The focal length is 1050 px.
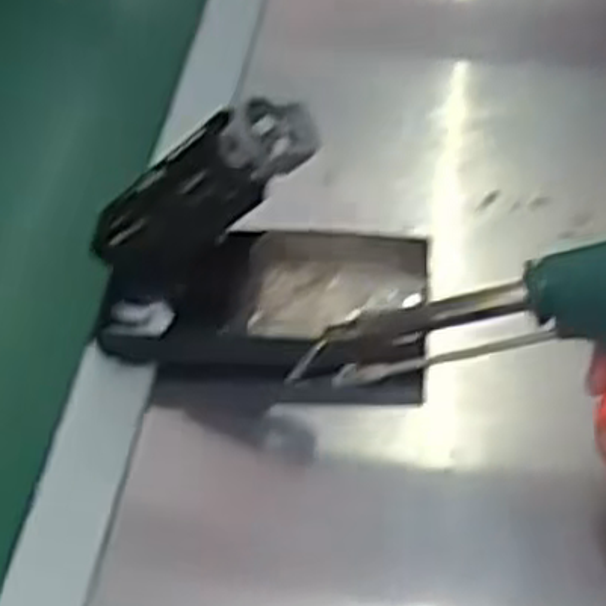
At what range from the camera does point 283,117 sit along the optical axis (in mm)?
472

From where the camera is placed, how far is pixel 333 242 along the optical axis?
0.558 m

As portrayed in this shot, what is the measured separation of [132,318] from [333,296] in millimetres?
103

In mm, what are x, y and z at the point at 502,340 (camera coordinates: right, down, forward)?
(82, 16, 429)

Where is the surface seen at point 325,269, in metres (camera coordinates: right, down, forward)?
(0.012, -0.017, 0.559)

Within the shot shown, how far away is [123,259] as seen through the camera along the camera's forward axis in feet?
1.714

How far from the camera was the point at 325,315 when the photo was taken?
53.6 cm

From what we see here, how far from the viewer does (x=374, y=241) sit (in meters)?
0.557

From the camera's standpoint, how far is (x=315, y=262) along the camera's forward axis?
55.9 centimetres

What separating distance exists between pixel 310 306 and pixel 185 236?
0.256 feet

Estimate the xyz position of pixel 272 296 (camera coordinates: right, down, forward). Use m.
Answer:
(-0.015, -0.003, 0.548)

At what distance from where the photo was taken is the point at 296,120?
0.477 m

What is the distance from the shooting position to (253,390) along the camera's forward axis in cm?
54.1

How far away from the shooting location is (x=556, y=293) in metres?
0.408

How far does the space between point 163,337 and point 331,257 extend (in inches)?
3.91
